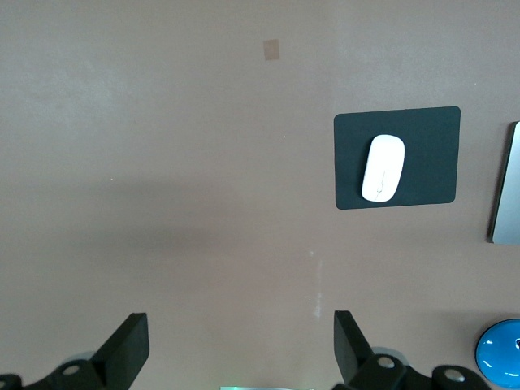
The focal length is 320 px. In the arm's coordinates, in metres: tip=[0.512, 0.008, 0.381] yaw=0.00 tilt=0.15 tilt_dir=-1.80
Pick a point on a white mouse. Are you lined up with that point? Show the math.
White mouse: pixel (383, 170)
Going straight down, the gripper lands at: (264, 181)
Error right in the image ≈ 0.198 m
Error up in the image ≈ 0.018 m
Image right, in the arm's axes = (cos(yaw), sin(yaw)) = (cos(0.00), sin(0.00)) = (1.000, 0.000)
Image up, in the arm's axes = (-sin(yaw), cos(yaw)) = (0.000, 1.000)
Move = error right · image right + error up · image up = 0.198 · (1.000, 0.000) + 0.018 · (0.000, 1.000) = (0.198, 0.018) m
Goal = tip + move = (0.512, 0.008) + (0.198, 0.018) = (0.710, 0.026) m
Length of the move = √(0.198² + 0.018²) = 0.199 m
Lined up (within 0.02 m)? 0.199 ≥ 0.02, so no
